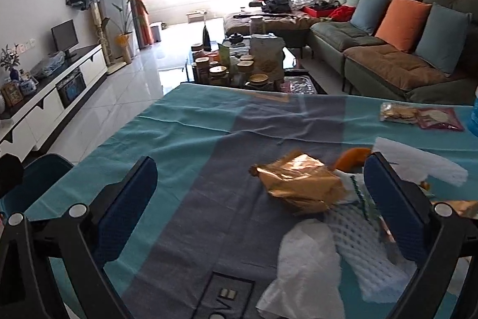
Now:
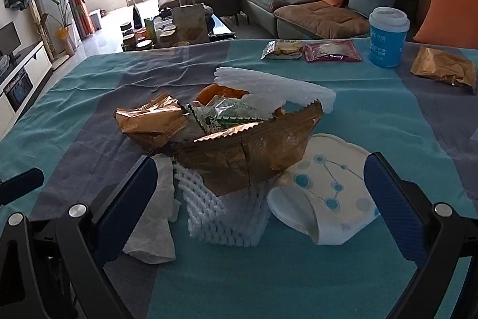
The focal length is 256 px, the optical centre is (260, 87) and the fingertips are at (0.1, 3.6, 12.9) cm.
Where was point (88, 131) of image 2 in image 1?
[208, 179]
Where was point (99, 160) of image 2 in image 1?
[234, 218]
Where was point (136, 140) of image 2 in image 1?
[284, 203]
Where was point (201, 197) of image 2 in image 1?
[376, 266]
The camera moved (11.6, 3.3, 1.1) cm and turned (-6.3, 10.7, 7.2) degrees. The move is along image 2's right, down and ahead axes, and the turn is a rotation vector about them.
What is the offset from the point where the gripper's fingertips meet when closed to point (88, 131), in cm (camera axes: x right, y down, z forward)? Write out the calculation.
Same point in image 1: (208, 179)
Lens distortion: too large to triangulate
Estimated depth ≈ 26.5 cm
Right of the camera ≈ -21.6 cm
Down from the camera ≈ 5.5 cm
From the fingertips = (right, down, depth) − fingertips = (-21.6, 5.5, 26.5) − (0.1, 3.6, 12.9) = (-21.7, 1.9, 13.6) cm
Between the fingers? no
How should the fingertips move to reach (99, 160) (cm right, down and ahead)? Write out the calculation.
Same point in image 1: (234, 218)
Lens distortion: too large to triangulate
Estimated depth ≈ 22.5 cm
Right of the camera ≈ -17.1 cm
Down from the camera ≈ 7.7 cm
From the fingertips = (right, down, depth) − fingertips = (-17.1, 7.7, 22.5) − (0.1, 3.6, 12.9) = (-17.2, 4.1, 9.6) cm
Between the fingers? no
